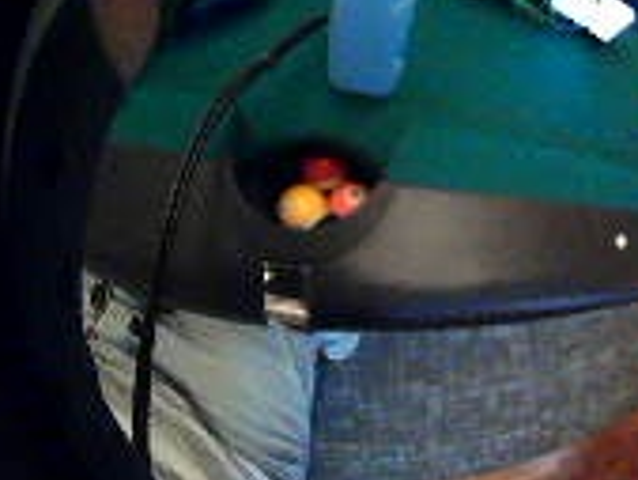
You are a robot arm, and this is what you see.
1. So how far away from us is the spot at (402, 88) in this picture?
25.5 centimetres.
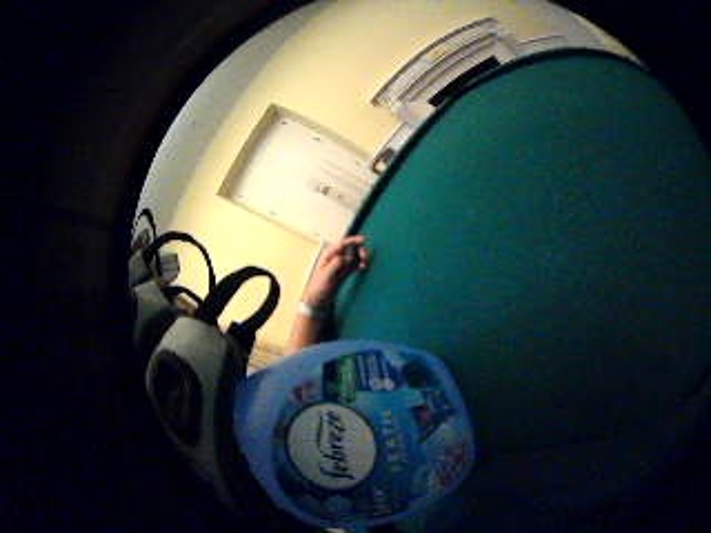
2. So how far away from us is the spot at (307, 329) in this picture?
30.1 centimetres.
